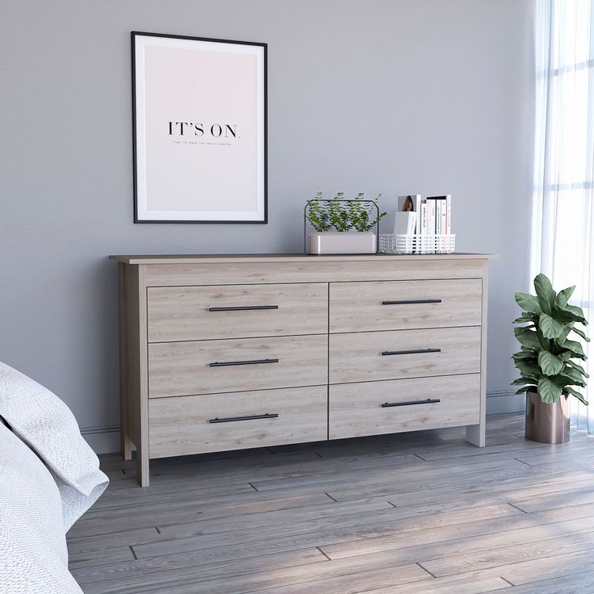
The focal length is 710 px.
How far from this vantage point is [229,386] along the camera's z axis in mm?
2756

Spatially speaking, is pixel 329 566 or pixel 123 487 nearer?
pixel 329 566

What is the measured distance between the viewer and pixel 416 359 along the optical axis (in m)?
3.03

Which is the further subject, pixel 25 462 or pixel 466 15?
pixel 466 15

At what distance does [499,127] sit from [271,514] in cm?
233

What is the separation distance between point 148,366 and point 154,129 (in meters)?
1.06

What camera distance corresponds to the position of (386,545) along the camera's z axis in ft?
7.17

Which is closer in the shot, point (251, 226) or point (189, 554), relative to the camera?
point (189, 554)

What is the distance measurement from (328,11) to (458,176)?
40.5 inches

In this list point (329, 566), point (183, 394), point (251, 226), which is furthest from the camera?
point (251, 226)

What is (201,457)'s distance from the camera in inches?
121

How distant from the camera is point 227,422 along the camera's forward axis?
2.77 meters

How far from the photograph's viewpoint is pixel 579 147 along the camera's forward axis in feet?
11.5

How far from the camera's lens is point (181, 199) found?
123 inches

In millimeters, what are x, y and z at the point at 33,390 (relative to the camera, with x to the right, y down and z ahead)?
(-674, 239, 1824)

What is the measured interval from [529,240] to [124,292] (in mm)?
2139

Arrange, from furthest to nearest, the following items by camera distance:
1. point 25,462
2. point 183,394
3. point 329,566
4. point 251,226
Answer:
point 251,226
point 183,394
point 329,566
point 25,462

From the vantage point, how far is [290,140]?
329 centimetres

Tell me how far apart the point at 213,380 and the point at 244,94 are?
1308mm

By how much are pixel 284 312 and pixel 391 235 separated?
759 millimetres

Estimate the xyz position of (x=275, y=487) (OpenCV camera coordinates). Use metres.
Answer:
(-0.08, 0.73, 2.71)

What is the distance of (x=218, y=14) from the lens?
10.2 ft

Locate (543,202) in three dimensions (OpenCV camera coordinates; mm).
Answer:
(1273, -490, 3682)
